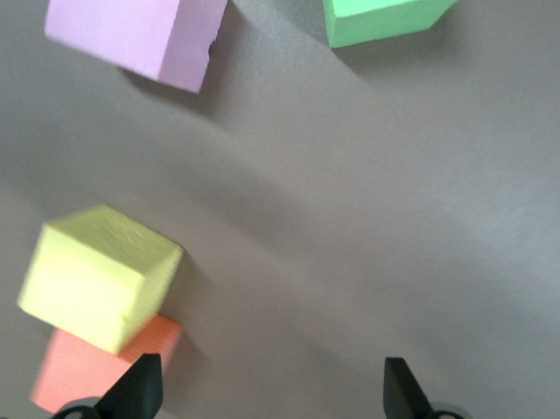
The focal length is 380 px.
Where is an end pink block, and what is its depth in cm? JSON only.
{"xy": [158, 36], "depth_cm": 18.1}
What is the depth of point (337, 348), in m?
0.28
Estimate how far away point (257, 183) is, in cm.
25.3
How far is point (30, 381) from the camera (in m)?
0.31
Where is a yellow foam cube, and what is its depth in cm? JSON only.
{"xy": [102, 271], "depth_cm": 21.5}
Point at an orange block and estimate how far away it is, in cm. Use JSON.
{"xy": [77, 370], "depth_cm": 23.6}
